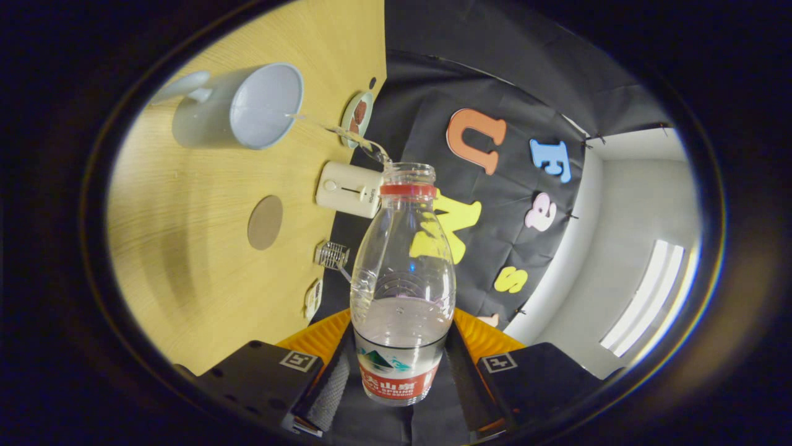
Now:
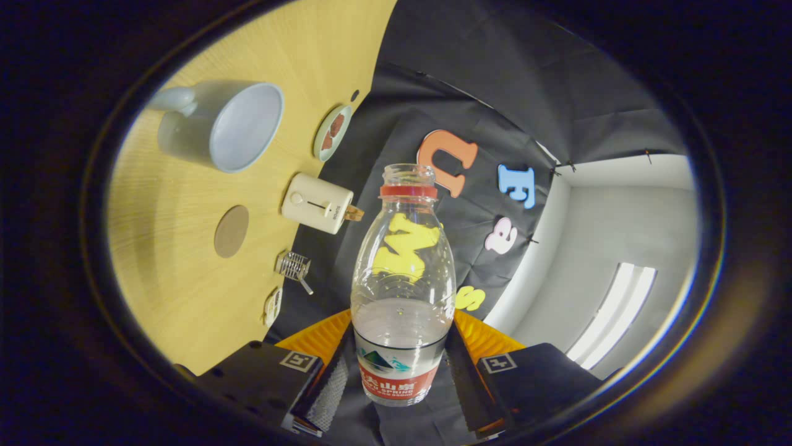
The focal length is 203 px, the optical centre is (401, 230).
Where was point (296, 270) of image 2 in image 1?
[336, 259]
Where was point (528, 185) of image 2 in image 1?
[562, 159]
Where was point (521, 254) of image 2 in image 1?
[561, 231]
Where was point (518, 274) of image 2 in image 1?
[560, 252]
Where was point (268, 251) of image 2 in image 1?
[306, 241]
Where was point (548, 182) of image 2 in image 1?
[581, 155]
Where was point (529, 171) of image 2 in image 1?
[561, 144]
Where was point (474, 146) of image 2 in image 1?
[502, 122]
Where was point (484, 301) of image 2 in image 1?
[527, 283]
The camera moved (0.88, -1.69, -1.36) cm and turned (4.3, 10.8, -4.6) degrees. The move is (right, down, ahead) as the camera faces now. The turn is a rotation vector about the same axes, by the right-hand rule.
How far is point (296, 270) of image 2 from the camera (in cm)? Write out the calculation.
In image 1: (336, 259)
Lens distortion: too large to triangulate
Depth ≈ 55.4 cm
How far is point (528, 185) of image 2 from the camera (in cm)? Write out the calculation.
In image 1: (562, 159)
Lens distortion: too large to triangulate
Depth ≈ 111.6 cm
